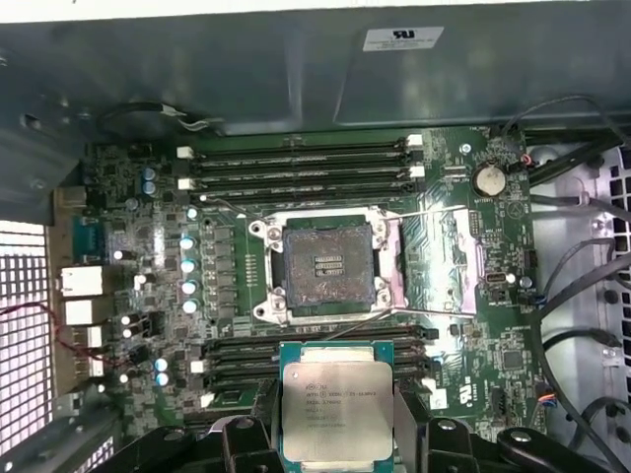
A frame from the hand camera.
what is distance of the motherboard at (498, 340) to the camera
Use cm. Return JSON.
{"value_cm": 26.6}
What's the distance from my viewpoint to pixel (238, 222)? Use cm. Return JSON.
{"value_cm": 26.2}
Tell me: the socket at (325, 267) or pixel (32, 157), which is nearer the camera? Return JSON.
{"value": "pixel (32, 157)"}
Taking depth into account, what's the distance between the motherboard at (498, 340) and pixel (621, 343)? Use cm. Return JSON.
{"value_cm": 9.4}
